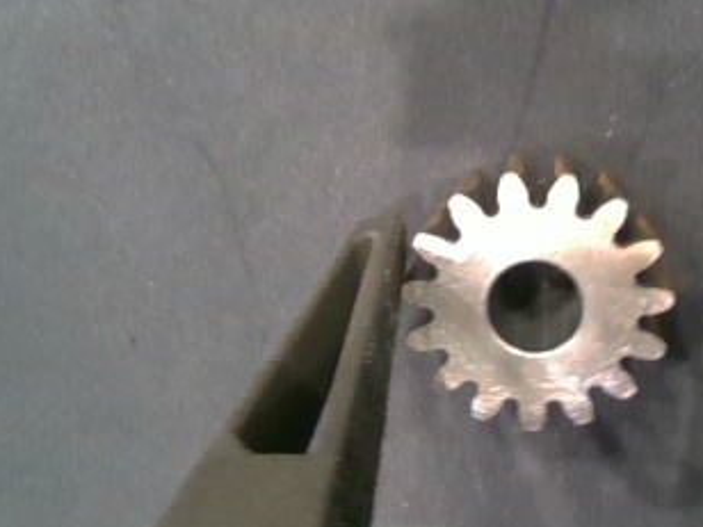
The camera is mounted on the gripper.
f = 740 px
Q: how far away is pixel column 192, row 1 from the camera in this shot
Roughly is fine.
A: About 14 cm.
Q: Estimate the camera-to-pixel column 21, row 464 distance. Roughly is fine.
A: About 17 cm.
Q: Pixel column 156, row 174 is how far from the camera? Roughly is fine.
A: About 15 cm.
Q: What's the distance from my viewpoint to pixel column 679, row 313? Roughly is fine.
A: About 13 cm.
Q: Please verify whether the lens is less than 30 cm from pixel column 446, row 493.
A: Yes.
